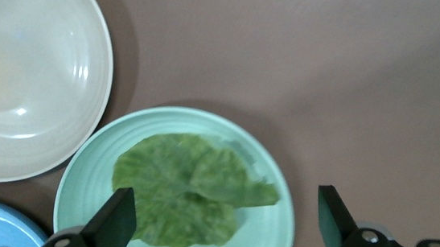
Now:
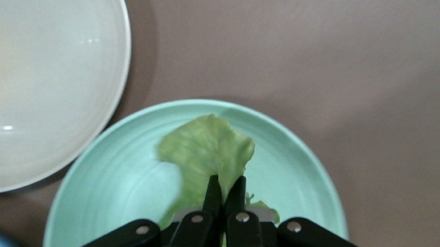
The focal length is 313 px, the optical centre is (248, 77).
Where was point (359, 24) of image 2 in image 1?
[312, 37]
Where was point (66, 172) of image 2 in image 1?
[66, 165]
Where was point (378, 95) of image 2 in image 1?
[328, 99]
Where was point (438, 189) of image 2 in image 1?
[377, 177]
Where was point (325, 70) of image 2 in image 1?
[282, 77]
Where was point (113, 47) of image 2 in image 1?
[99, 59]
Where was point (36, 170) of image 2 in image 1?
[43, 162]
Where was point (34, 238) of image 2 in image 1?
[46, 213]
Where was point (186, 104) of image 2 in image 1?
[160, 110]
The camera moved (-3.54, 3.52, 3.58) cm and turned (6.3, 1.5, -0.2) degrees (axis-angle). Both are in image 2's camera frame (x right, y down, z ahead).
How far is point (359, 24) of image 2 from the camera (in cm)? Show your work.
Same point in image 1: (312, 37)
Lens distortion: small
Without the rotation = (312, 37) rotated by (-6.3, -1.5, 0.2) degrees = (303, 72)
Parallax in x = 303 - 359 = -56 px
Pixels from centre = 303 - 248 = 55 px
Depth = (focal length * move right - pixels from centre * move ahead) / parallax = (313 * (-3.54) - 55 * 3.58) / (-56) = (-1108.02 - 196.9) / (-56) = -1304.92 / (-56) = 23.3 cm
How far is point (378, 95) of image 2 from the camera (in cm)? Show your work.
Same point in image 1: (328, 99)
Lens distortion: small
Without the rotation = (328, 99) rotated by (-6.3, -1.5, 0.2) degrees = (320, 134)
Parallax in x = 320 - 378 = -58 px
Pixels from centre = 320 - 248 = 72 px
Depth = (focal length * move right - pixels from centre * move ahead) / parallax = (313 * (-3.54) - 72 * 3.58) / (-58) = (-1108.02 - 257.76) / (-58) = -1365.78 / (-58) = 23.5 cm
